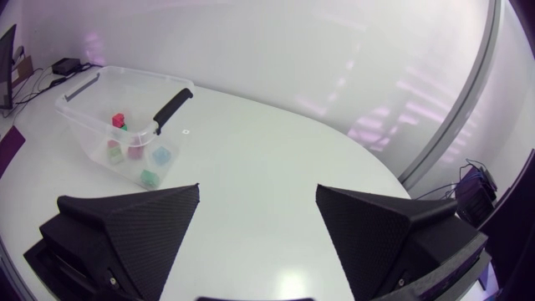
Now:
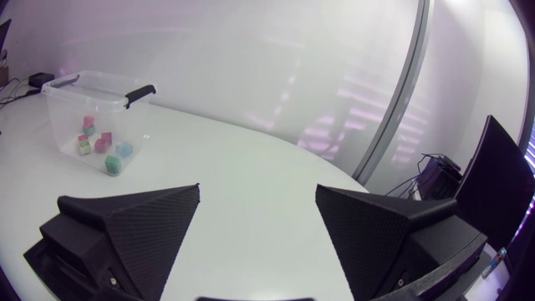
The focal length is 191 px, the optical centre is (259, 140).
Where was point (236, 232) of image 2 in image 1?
[280, 254]
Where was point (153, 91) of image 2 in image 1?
[190, 96]
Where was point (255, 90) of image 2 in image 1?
[308, 74]
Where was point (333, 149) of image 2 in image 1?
[384, 141]
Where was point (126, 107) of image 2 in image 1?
[157, 133]
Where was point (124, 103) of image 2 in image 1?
[153, 129]
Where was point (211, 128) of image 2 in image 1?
[258, 115]
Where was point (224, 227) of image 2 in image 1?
[269, 249]
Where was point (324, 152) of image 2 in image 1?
[374, 144]
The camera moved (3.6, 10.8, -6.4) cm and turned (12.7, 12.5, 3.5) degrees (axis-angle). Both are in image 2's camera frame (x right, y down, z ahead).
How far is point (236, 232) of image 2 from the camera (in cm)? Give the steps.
Same point in image 1: (280, 254)
Lens distortion: too large to triangulate
Depth: about 32.6 cm
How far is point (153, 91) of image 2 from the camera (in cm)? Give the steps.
Same point in image 1: (190, 96)
Lens distortion: too large to triangulate
Depth: about 36.1 cm
